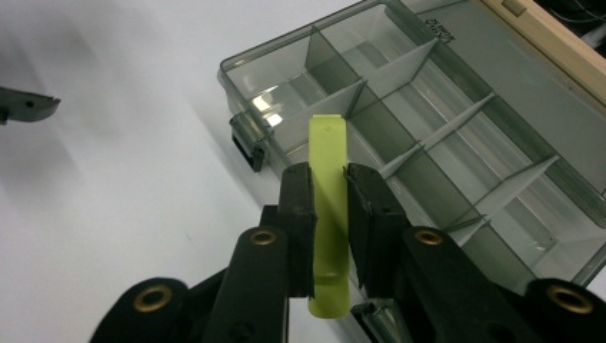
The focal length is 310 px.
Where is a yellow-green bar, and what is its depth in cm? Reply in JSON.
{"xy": [329, 306], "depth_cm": 9.2}
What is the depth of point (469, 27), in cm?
26.4
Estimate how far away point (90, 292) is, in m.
0.156
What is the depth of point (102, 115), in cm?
19.4
